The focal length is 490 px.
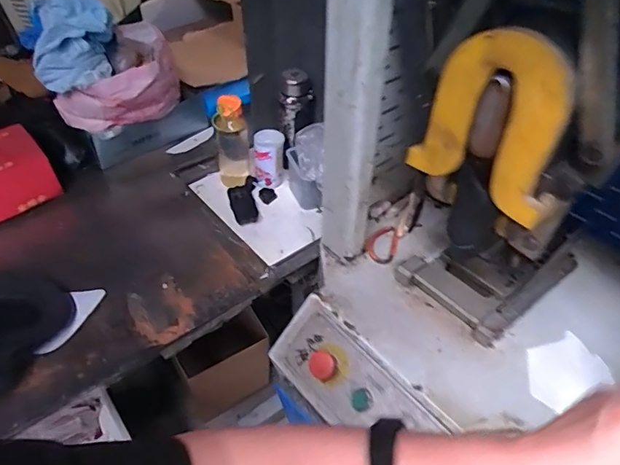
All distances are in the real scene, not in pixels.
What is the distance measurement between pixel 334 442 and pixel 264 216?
685mm

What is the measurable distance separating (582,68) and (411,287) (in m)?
0.394

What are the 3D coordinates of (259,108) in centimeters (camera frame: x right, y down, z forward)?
(-11.2, -27.4, 108.3)

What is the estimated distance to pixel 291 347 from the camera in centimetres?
73.4

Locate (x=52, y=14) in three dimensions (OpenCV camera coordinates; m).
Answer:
(-0.518, -0.437, 0.968)

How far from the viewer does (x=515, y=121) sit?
1.545 ft

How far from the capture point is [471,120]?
498 millimetres

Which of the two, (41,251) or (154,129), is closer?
(41,251)

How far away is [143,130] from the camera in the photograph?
1.099 meters

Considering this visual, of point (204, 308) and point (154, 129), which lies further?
point (154, 129)

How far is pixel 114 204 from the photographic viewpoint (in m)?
1.035

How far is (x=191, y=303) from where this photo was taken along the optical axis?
88.0 cm

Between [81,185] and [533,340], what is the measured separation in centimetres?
94.7

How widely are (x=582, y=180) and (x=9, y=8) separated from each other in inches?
56.00

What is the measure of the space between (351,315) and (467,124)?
12.77 inches

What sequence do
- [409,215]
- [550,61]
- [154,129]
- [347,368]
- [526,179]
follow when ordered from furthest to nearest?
[154,129], [409,215], [347,368], [526,179], [550,61]

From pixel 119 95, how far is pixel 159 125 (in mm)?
144

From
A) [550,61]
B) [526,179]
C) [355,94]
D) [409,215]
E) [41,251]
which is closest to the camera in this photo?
[550,61]

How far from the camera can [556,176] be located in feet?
1.584

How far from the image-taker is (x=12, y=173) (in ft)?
3.278

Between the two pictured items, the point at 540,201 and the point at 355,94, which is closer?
the point at 540,201

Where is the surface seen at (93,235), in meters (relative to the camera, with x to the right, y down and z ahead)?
(-0.447, 0.005, 0.997)

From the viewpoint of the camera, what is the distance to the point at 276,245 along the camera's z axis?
3.137 ft
